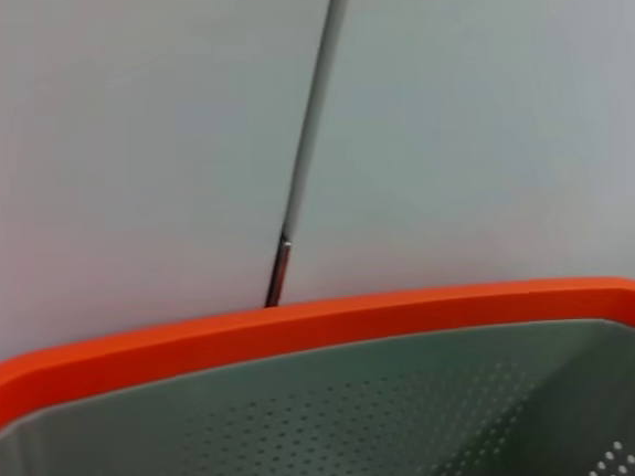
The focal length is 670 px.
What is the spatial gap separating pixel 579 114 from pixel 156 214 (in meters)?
0.20

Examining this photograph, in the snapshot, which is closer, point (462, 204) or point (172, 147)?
point (172, 147)

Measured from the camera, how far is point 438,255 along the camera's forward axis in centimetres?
33.3

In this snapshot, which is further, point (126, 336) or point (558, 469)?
point (558, 469)

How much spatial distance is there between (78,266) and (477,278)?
205mm

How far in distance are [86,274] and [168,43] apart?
0.10m

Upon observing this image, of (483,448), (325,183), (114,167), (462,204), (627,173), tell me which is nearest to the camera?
(114,167)

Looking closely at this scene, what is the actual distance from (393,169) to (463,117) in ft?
0.12

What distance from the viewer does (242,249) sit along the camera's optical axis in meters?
0.28

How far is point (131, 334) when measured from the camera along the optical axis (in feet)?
0.86

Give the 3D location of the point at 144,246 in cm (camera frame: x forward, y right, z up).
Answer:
(25.9, -6.7, -0.3)

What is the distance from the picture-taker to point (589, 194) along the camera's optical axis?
35.6cm

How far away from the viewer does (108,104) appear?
0.22 metres

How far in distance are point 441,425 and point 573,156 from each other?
16.4 centimetres

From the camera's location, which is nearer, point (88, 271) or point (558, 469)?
point (88, 271)

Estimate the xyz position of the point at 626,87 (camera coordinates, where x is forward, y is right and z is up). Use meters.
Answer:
(0.314, 0.142, 0.069)

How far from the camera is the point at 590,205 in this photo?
1.193 feet

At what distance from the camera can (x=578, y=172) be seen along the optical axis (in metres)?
0.34

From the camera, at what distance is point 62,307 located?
0.858ft

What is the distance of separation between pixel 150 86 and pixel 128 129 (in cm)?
1.7

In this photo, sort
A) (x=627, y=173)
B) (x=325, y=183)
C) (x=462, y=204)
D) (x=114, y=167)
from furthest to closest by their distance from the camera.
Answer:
(x=627, y=173) > (x=462, y=204) > (x=325, y=183) > (x=114, y=167)

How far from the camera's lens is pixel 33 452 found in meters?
0.26

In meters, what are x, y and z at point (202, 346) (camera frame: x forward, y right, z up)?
(0.272, -0.047, -0.044)
